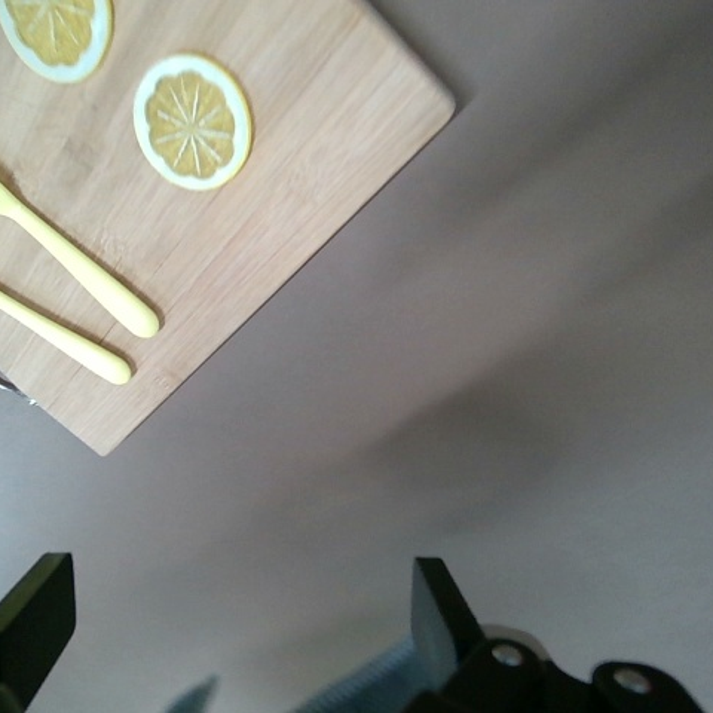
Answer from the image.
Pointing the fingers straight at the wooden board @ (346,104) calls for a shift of 38mm to the right and 158mm up.
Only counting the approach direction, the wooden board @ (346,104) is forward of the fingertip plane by 101mm.
